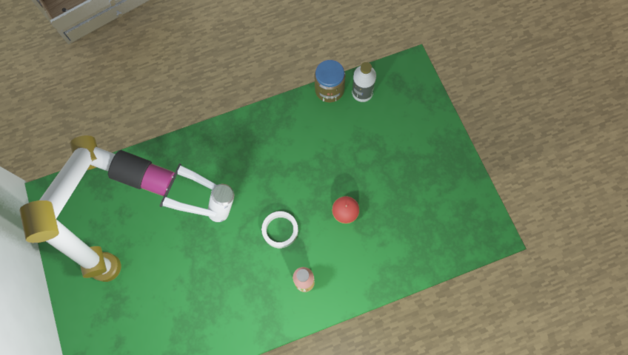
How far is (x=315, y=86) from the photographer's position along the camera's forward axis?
1555 millimetres

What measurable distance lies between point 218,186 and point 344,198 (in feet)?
1.180

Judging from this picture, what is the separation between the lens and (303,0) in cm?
270.1

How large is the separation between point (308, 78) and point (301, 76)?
0.037 m

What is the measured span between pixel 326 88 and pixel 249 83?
44.15 inches

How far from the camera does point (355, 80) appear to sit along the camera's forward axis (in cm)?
150.2

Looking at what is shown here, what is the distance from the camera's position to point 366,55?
2597mm

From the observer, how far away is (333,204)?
4.780 feet

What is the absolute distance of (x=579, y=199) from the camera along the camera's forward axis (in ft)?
7.731

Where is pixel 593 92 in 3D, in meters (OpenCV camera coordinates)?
(1.297, -0.397, 2.512)

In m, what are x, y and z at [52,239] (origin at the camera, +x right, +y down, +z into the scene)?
(-0.517, 0.124, 1.069)

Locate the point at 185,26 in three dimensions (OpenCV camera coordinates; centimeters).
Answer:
(-63.4, -74.7, 266.9)

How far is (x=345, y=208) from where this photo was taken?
1427mm

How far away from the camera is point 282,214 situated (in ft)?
4.823

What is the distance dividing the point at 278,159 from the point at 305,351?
0.994 m

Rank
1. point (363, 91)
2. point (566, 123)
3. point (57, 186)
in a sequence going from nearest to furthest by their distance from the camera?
point (57, 186)
point (363, 91)
point (566, 123)

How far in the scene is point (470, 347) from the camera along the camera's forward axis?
2177 mm

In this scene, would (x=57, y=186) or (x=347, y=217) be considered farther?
(x=347, y=217)

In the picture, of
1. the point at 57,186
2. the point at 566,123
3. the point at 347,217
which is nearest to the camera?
the point at 57,186

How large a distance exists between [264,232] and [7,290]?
61.9 cm

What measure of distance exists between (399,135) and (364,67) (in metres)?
0.230

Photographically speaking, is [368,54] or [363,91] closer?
[363,91]
